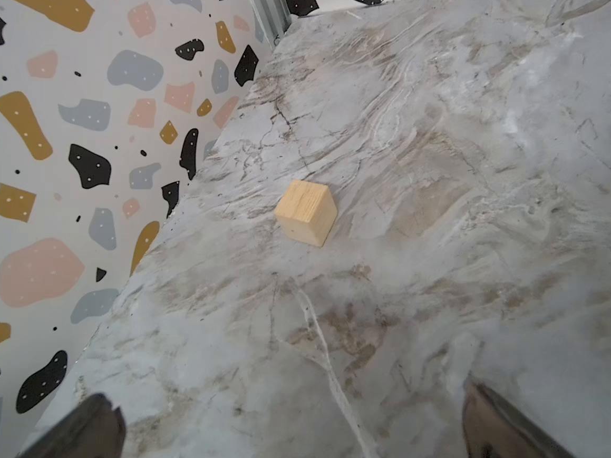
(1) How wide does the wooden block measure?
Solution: 3.9 centimeters
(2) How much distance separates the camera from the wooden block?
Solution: 23.4 centimeters
